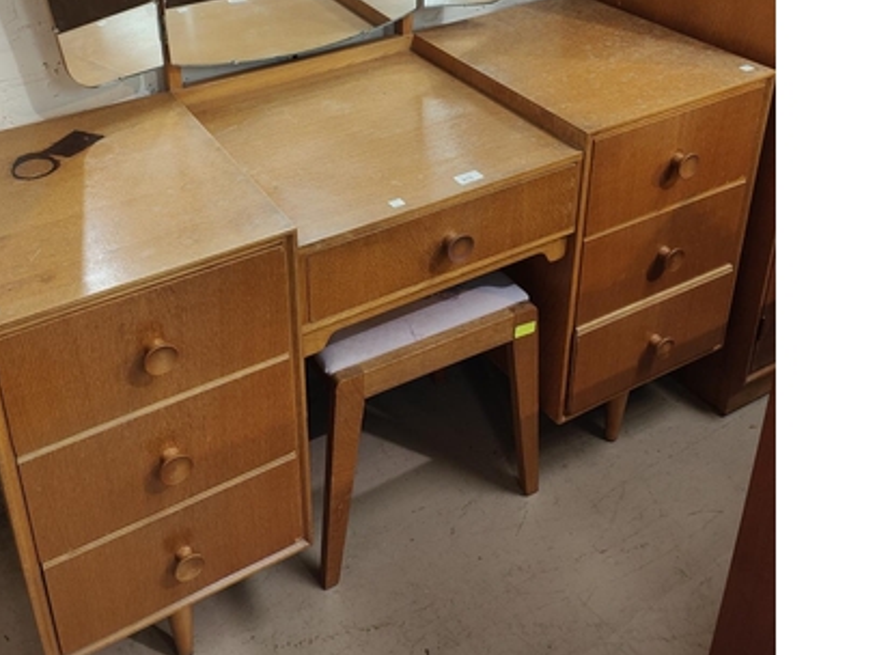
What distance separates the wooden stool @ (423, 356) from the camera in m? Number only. 2.54
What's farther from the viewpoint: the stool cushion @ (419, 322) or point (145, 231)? stool cushion @ (419, 322)
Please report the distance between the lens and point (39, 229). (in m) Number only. 2.22
